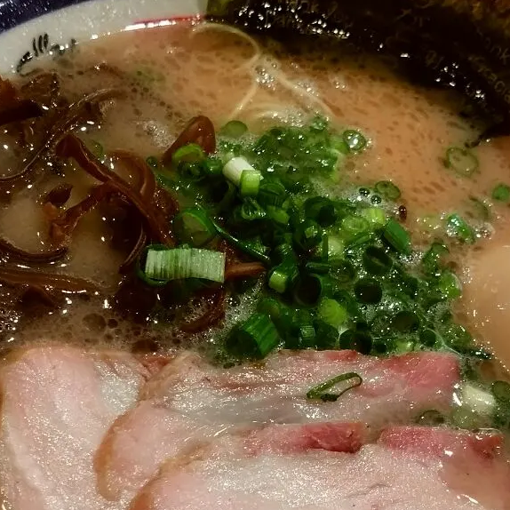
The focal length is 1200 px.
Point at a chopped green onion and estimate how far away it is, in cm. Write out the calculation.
Pixel: (185, 264)
Edges: (146, 263), (225, 265)
Apparent size = sqrt((225 - 146)^2 + (265 - 263)^2) = 79 px
Physical size: about 1.8 cm
Distance = focal length * physical size / apparent size = 1200 * 1.8 / 79 = 27.3 cm
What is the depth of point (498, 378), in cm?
29.2
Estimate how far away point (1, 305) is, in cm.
27.3
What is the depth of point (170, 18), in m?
0.33
